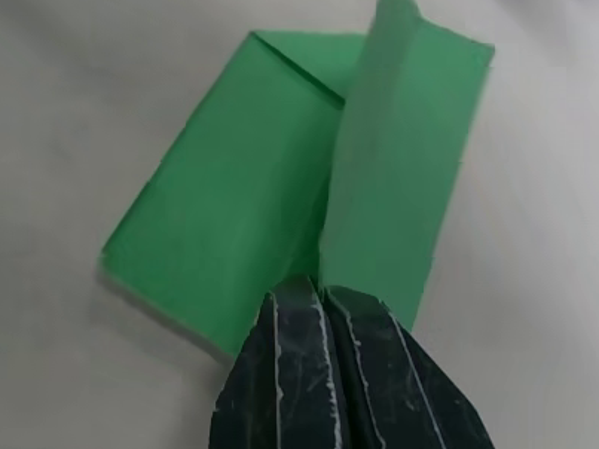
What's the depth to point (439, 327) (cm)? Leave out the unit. 14.2
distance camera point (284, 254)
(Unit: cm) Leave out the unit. 12.3
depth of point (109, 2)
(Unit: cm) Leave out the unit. 11.2
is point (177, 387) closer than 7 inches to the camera yes
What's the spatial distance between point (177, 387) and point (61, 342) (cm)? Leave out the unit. 2.2
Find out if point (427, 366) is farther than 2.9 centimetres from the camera yes
